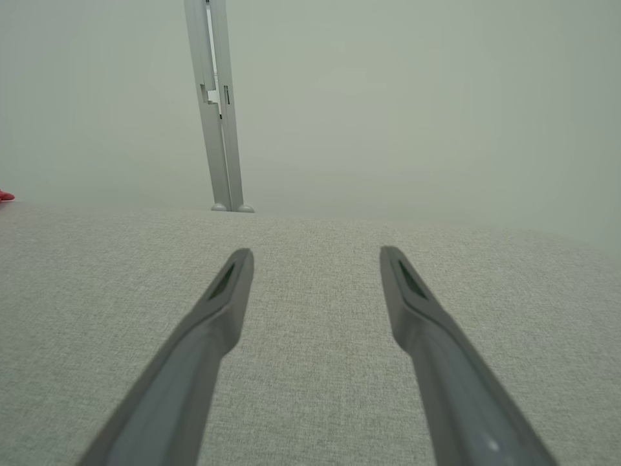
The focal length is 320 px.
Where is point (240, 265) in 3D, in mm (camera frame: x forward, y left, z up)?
(98, 21, -10)

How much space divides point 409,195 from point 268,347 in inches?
21.98

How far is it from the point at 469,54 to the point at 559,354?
534mm

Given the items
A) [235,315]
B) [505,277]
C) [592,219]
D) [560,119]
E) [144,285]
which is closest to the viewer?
[235,315]

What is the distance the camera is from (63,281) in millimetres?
295

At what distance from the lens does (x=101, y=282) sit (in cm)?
29.5

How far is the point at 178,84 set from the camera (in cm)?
64.2

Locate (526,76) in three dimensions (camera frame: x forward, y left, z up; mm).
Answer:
(577, -393, 286)

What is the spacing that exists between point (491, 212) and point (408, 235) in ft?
1.38

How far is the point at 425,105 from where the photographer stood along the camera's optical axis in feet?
2.02

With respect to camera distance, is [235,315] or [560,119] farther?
[560,119]

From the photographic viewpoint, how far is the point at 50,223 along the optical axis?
0.40 meters

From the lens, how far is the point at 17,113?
70.2 cm

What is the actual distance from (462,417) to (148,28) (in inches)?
30.00

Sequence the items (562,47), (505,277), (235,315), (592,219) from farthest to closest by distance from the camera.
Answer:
(592,219) → (562,47) → (505,277) → (235,315)

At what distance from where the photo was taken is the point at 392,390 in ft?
0.70

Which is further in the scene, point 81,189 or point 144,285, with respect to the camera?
point 81,189

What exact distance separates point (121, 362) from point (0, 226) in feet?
1.09

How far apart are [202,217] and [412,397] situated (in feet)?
1.09

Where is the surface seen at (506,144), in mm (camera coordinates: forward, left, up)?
(639, -390, 176)

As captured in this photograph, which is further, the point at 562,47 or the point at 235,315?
the point at 562,47

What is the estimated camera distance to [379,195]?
2.348ft

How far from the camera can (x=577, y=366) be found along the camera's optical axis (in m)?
0.23
